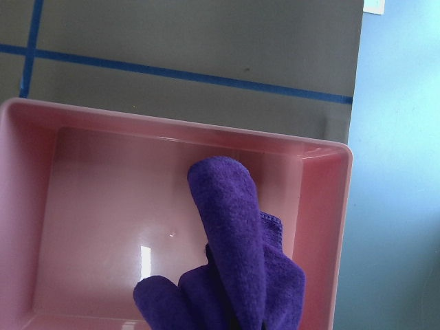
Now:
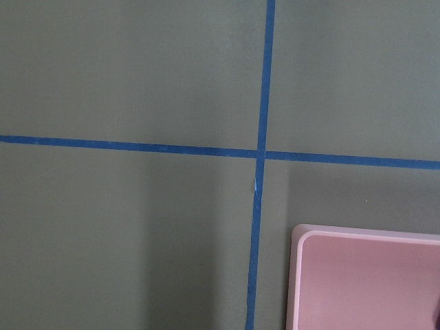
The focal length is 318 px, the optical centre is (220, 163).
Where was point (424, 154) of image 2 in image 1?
[189, 66]
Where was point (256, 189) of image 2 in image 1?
[22, 86]
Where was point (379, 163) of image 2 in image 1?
[147, 72]
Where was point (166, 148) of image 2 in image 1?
out of view
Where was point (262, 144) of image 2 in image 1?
[33, 42]
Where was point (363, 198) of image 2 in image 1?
[129, 103]
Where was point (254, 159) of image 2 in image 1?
[23, 57]
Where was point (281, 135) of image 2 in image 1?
[53, 35]
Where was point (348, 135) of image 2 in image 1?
[120, 41]
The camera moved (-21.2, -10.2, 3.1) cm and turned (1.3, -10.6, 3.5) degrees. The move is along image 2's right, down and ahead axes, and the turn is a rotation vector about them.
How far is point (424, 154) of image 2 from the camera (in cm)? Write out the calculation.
In image 1: (189, 66)
Lens distortion: small
Corrected for the turn = (189, 66) rotated by (-1.3, 10.6, -3.5) degrees = (242, 74)
Shift in x = 242 - 424 = -182 px
Pixels from centre = 242 - 220 = 22 px
Depth = (focal length * move right - pixels from centre * move ahead) / shift = (318 * (-21.2) - 22 * 3.1) / (-182) = (-6741.6 - 68.2) / (-182) = -6809.8 / (-182) = 37.4 cm
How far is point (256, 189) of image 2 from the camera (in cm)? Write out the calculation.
In image 1: (22, 86)
Lens distortion: small
Corrected for the turn = (22, 86) rotated by (-1.3, 10.6, -3.5) degrees = (93, 110)
Shift in x = 93 - 256 = -163 px
Pixels from centre = 93 - 220 = -127 px
Depth = (focal length * move right - pixels from centre * move ahead) / shift = (318 * (-21.2) - (-127) * 3.1) / (-163) = (-6741.6 - (-393.7)) / (-163) = -6347.9 / (-163) = 38.9 cm
